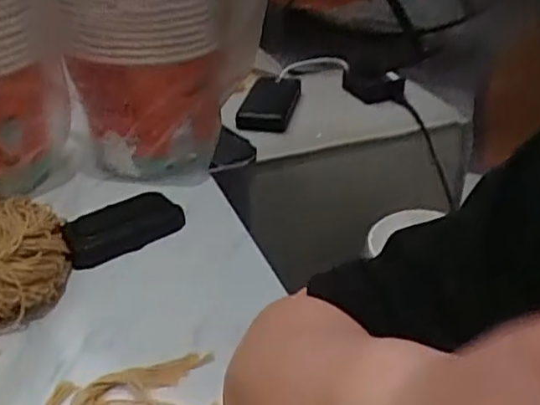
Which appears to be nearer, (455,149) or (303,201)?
(303,201)

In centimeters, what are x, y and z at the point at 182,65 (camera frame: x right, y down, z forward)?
(-8.1, -12.6, 57.4)

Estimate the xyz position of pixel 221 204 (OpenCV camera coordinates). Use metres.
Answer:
(-0.046, 0.002, 0.595)

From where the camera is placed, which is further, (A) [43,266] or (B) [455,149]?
(B) [455,149]

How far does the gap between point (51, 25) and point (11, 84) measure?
73mm

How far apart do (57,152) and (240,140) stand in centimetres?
27.8

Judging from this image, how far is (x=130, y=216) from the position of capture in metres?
0.541

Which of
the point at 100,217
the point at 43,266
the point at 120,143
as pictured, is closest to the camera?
the point at 43,266

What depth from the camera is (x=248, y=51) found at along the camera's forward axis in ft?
2.056

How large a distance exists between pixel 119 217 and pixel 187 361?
16.2 centimetres

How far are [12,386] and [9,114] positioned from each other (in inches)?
9.83

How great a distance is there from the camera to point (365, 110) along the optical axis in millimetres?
944

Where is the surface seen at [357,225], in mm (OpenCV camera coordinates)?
(124, 33, 894)

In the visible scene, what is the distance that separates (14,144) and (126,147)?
10.2 centimetres

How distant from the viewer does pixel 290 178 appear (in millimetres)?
843

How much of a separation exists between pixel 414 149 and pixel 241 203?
0.944 feet

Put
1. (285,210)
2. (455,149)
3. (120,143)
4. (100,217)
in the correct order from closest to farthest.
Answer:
(100,217), (120,143), (285,210), (455,149)

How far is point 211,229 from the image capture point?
1.866 feet

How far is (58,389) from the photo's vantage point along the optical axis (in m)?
0.416

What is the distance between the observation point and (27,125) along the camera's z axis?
0.573 meters

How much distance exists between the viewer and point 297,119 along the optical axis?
35.81 inches

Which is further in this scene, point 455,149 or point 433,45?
point 433,45

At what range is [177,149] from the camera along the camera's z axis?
24.14 inches
